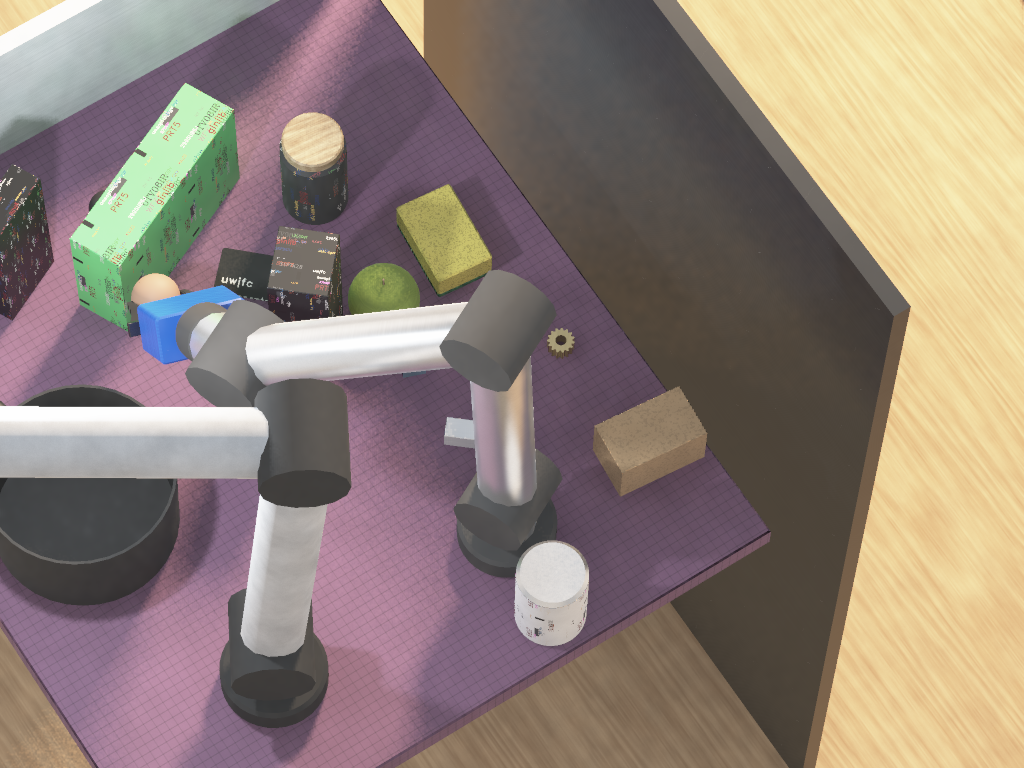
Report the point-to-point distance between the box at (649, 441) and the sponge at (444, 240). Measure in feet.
1.1 feet

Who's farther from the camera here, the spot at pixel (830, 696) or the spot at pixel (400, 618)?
The spot at pixel (830, 696)

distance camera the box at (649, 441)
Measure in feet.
15.7 feet

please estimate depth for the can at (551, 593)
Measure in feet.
15.3 feet

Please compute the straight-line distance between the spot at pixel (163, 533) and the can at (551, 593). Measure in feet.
1.3 feet

